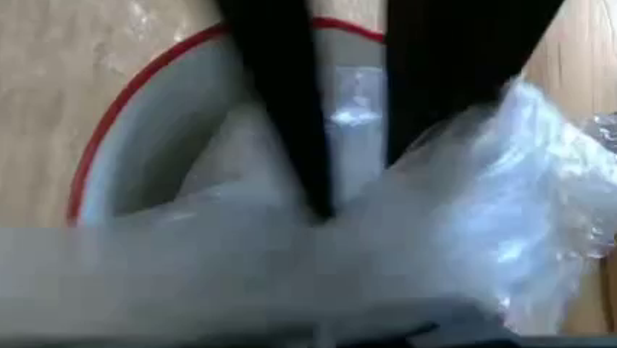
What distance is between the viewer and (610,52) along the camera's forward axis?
19.2 cm

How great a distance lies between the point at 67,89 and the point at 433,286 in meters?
0.134

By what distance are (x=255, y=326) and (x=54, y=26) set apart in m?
0.140

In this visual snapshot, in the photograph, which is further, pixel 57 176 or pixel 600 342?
pixel 57 176

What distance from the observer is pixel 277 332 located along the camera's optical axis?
0.194 ft

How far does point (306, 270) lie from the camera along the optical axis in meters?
0.078

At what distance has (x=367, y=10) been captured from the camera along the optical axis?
17.5 centimetres

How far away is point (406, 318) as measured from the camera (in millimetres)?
63

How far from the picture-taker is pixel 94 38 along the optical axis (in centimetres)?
15.5

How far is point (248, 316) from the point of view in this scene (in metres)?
0.063

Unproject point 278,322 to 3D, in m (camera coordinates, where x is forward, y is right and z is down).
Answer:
(0.061, -0.004, 0.019)

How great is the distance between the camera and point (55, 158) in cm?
14.9

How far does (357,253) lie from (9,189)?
0.398 feet

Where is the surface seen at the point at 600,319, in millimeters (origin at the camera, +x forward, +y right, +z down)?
(180, 109, 55)

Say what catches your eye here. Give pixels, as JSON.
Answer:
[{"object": "gathered wrap", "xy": [326, 216]}]
